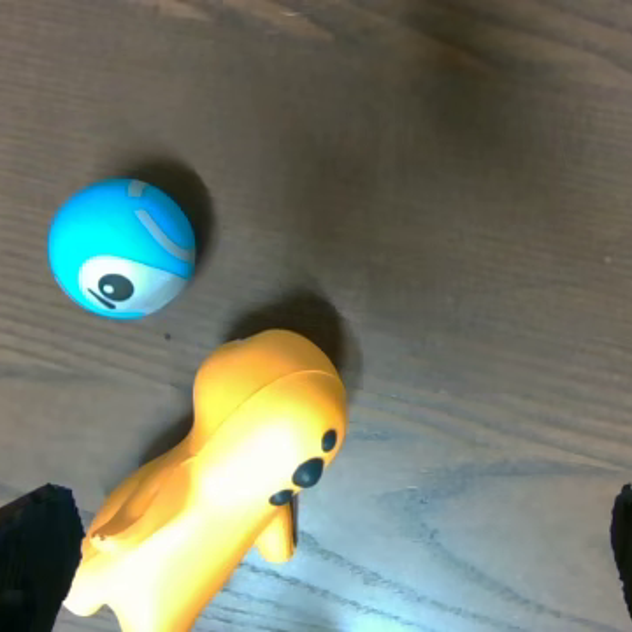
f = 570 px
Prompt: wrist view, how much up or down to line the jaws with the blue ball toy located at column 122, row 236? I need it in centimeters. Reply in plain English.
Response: From the hand camera's perspective, the blue ball toy located at column 122, row 236 is offset from the gripper centerline by 0.4 cm up.

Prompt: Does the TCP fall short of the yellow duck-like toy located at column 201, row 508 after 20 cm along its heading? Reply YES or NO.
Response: NO

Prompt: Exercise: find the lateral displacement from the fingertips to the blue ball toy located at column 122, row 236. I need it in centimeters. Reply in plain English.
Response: The horizontal offset in the image from the tool tip to the blue ball toy located at column 122, row 236 is 8.3 cm left.

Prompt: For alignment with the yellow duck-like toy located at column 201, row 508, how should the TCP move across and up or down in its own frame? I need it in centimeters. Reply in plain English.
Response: To center the yellow duck-like toy located at column 201, row 508 on the tool axis, the gripper moves 5.1 cm left and 8.3 cm down.

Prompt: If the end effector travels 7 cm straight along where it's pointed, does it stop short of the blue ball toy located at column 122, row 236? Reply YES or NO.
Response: YES

